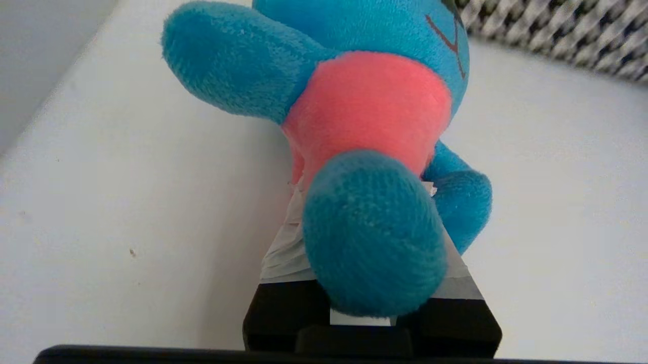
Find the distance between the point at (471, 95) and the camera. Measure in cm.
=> 24.9
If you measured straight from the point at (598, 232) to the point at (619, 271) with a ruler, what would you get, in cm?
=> 2.5
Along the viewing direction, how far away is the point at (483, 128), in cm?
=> 23.2
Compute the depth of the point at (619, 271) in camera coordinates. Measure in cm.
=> 20.2
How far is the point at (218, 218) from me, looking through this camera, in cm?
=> 19.6
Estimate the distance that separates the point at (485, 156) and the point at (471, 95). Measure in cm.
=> 6.0
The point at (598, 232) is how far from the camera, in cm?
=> 20.9
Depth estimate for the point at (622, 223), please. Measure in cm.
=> 21.2
